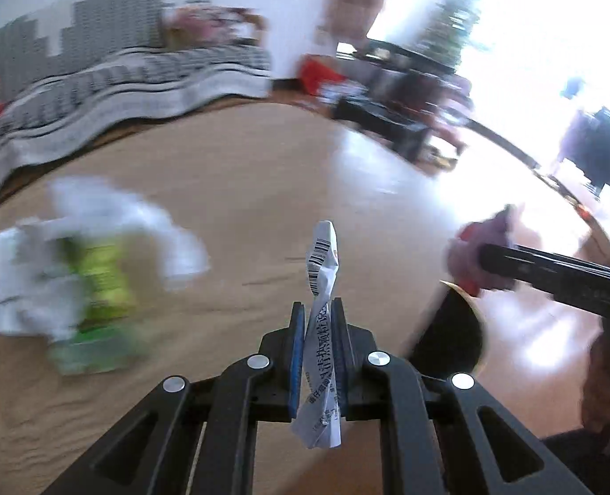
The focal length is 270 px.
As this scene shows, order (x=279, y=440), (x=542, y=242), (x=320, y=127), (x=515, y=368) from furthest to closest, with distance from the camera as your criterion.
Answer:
(x=542, y=242) → (x=320, y=127) → (x=515, y=368) → (x=279, y=440)

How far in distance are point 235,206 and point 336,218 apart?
0.127 m

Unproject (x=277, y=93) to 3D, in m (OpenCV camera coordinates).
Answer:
(-0.238, -1.260, 1.973)

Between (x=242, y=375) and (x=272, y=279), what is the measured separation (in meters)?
0.193

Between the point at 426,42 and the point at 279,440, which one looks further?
the point at 426,42

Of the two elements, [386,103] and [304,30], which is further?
[304,30]

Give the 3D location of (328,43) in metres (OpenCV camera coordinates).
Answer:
(0.197, -1.891, 1.996)

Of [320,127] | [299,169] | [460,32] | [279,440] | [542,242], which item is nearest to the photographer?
[279,440]

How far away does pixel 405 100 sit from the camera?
1299 millimetres

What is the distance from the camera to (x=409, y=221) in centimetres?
36.4

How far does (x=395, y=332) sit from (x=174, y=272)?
214mm

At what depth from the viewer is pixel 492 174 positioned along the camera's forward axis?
1.761m

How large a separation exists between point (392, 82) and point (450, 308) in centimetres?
161.7

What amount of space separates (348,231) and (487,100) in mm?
3409

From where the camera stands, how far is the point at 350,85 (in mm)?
2137

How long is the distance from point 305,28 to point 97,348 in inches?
97.48

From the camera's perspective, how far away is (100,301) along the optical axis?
175mm

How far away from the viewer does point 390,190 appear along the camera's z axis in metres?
0.407

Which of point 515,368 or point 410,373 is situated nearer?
point 410,373

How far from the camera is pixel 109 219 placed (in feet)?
0.596

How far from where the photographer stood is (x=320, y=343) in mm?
100

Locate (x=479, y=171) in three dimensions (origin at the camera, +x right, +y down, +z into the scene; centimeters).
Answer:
(134.8, -58.2, 172.8)

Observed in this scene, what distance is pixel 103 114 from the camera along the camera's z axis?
2.090 feet
